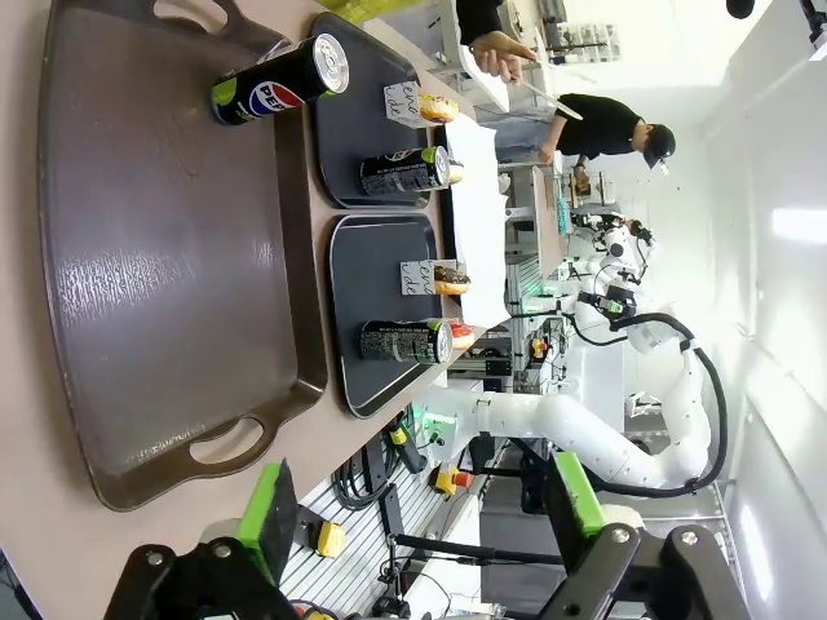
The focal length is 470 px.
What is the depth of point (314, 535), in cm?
74.7
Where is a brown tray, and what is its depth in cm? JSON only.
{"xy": [176, 233], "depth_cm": 32.8}
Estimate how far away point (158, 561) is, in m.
0.08
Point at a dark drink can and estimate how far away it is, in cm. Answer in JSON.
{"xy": [418, 341], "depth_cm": 59.6}
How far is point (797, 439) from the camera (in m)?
2.02
